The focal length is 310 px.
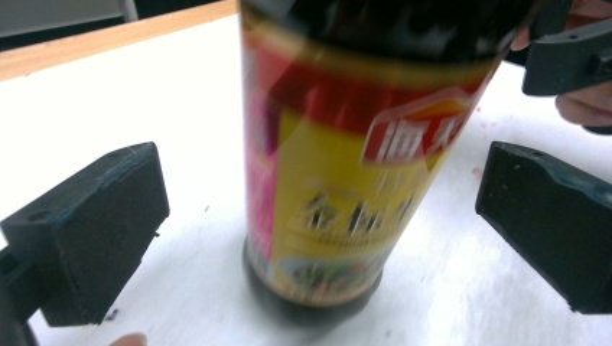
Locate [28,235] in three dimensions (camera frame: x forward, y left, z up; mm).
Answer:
(53, 48, -11)

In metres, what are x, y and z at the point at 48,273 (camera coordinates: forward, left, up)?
(0.057, 0.047, -0.018)

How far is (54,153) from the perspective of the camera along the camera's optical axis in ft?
0.72

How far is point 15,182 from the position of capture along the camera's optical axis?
18.5 centimetres

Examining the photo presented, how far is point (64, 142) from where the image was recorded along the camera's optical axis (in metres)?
0.23

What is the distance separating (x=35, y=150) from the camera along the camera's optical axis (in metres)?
0.21

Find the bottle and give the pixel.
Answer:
(339, 166)

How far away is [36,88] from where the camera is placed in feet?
0.88

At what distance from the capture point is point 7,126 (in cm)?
21.7

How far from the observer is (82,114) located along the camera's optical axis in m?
0.28

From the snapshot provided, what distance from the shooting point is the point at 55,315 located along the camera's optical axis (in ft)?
0.20
